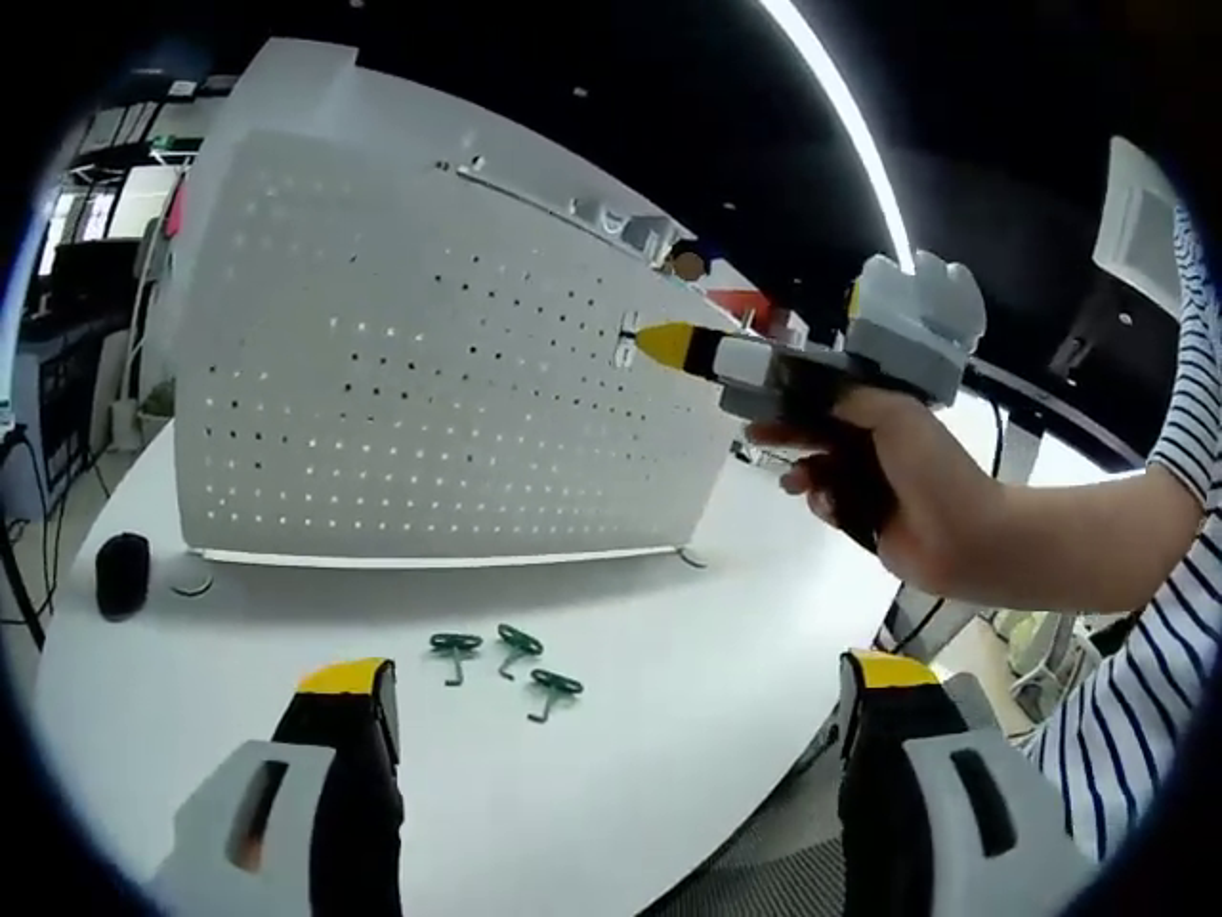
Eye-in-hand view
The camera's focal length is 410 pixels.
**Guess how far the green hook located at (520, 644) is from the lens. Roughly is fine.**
33 cm

